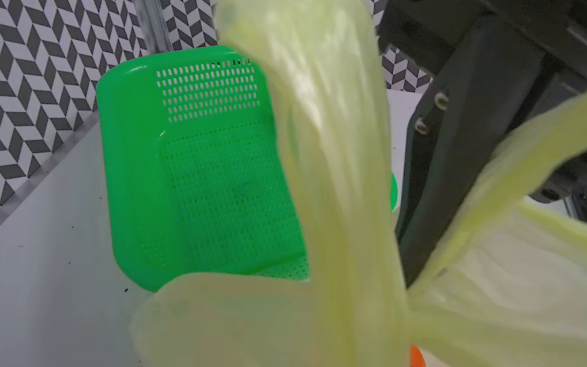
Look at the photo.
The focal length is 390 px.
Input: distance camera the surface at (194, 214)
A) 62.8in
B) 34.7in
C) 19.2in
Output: C
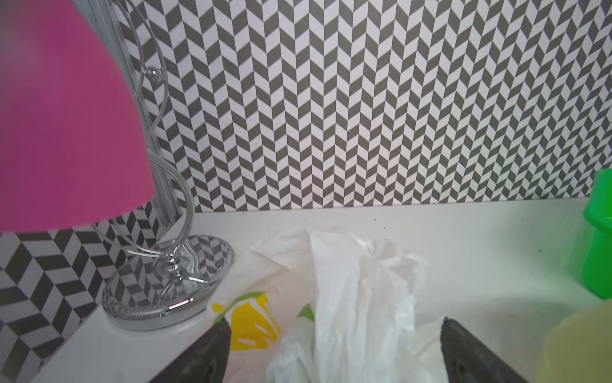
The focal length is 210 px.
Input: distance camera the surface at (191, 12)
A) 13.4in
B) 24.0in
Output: A
